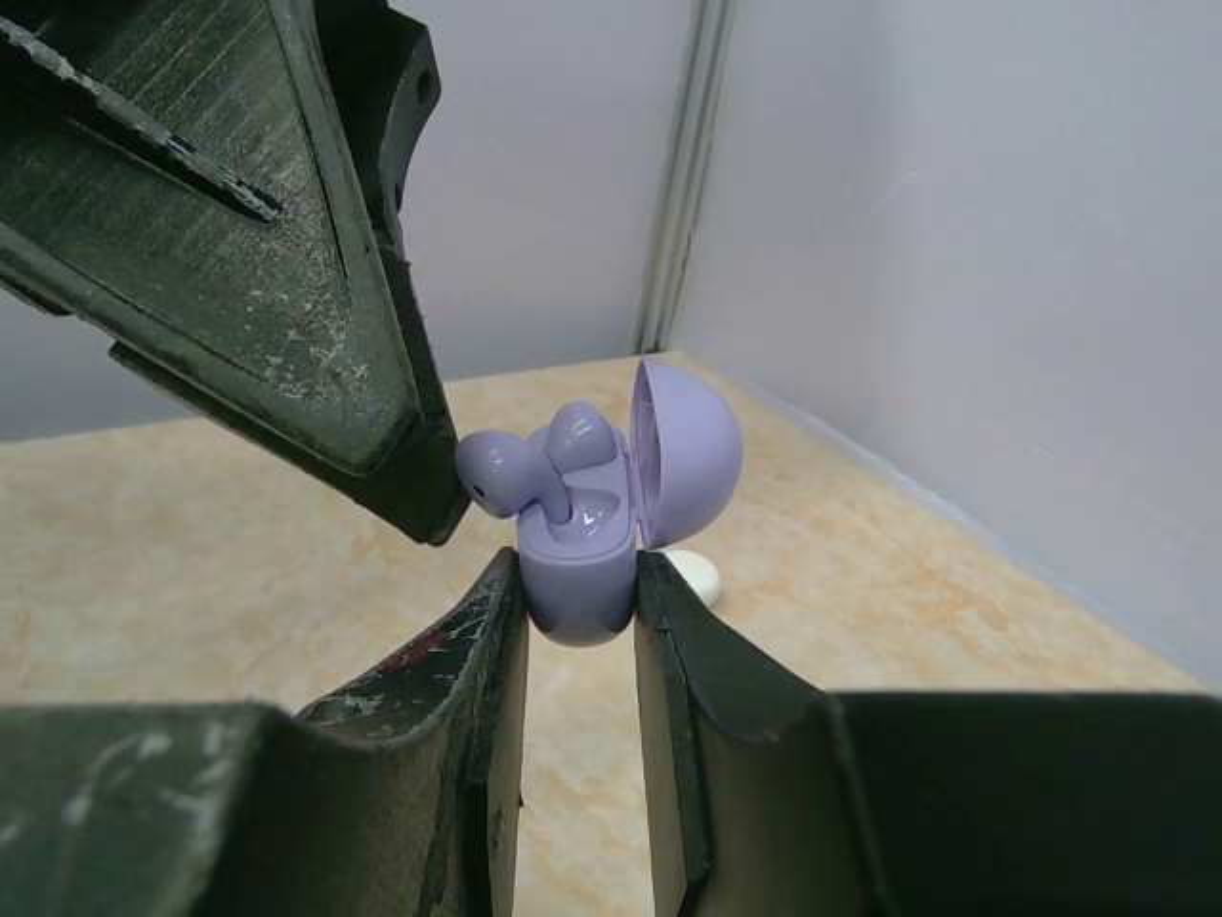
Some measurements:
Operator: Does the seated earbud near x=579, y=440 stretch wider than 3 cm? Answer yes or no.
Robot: no
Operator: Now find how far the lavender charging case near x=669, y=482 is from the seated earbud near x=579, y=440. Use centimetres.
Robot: 2.4 cm
